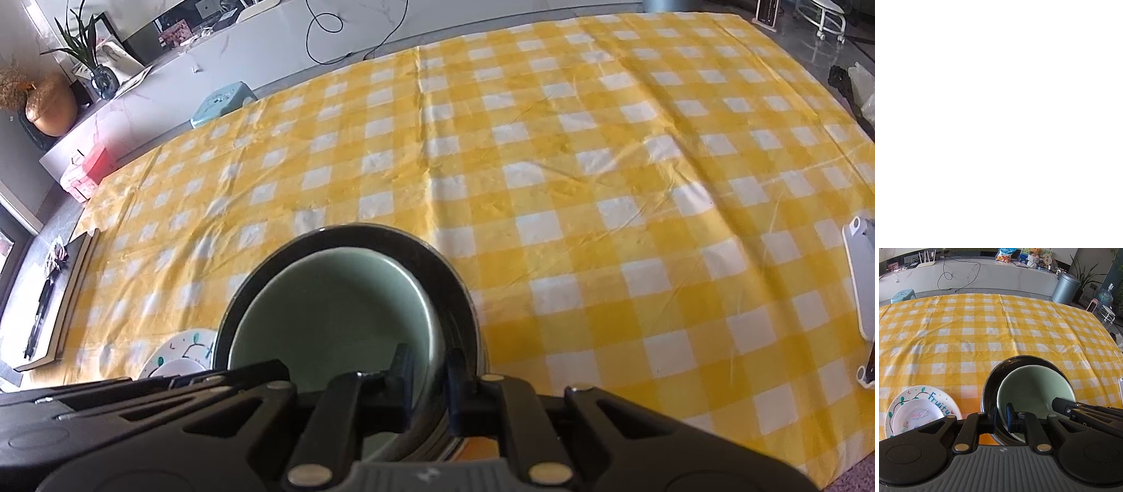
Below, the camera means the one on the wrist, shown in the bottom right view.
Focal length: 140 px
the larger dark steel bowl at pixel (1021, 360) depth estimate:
18.2 cm
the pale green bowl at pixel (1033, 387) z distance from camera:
18.0 cm
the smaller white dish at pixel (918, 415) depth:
19.6 cm
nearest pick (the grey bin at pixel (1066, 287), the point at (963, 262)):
the point at (963, 262)
